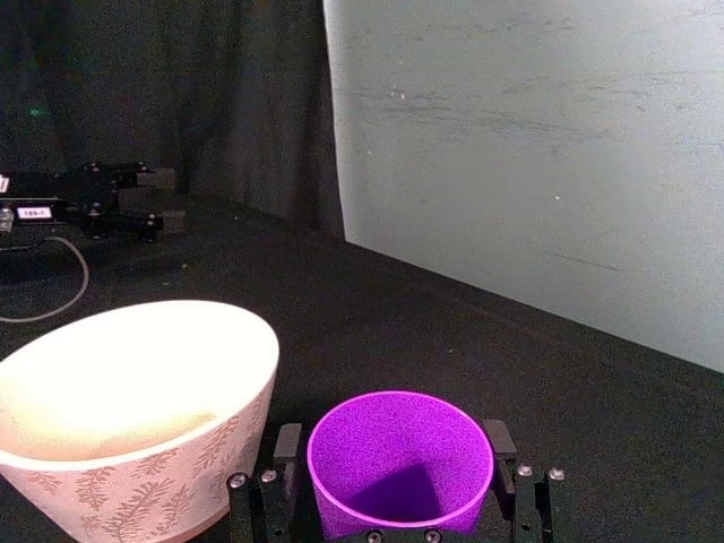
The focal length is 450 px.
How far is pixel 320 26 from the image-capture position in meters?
0.83

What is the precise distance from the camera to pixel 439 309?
438mm

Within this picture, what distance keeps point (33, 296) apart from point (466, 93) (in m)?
0.67

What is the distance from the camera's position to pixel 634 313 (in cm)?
64.7

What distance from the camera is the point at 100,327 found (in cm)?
25.2

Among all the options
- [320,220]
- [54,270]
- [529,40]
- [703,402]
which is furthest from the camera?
[320,220]

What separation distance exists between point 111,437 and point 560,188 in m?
0.65

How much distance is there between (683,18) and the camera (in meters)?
0.52

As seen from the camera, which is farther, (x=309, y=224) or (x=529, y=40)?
(x=309, y=224)

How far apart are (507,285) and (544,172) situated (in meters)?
0.21

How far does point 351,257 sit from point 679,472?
0.39 metres

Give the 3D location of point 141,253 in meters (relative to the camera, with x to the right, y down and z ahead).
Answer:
(-0.279, -0.023, 0.563)

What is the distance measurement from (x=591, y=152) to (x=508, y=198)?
0.476ft

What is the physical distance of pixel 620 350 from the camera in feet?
1.20

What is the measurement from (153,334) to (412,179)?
68.1 cm

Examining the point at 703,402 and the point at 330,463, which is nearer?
the point at 330,463

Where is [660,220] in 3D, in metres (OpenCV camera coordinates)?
(0.399, -0.070, 0.590)

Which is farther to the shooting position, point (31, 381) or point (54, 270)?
point (54, 270)

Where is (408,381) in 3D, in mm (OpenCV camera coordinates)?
(36, 84, 343)

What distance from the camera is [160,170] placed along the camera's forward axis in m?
0.43

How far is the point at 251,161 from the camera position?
3.071 feet

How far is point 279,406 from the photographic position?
31.2 centimetres

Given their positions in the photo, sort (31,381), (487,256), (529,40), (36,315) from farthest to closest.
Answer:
(487,256) > (529,40) > (36,315) > (31,381)
